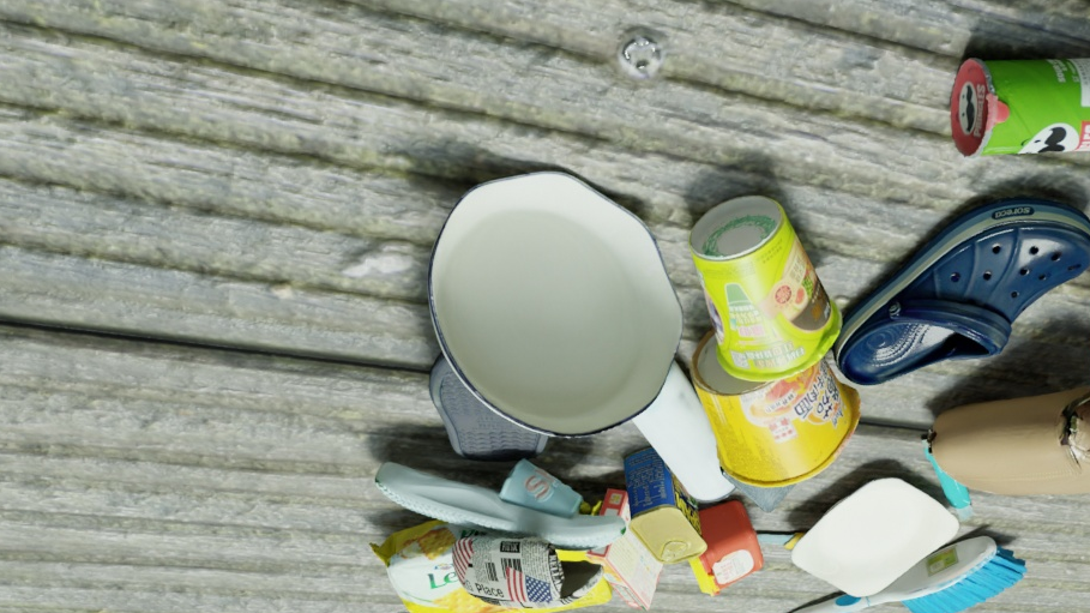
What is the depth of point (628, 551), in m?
1.17
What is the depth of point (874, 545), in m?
1.24
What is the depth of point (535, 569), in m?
1.02
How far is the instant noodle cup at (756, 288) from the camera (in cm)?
89.9
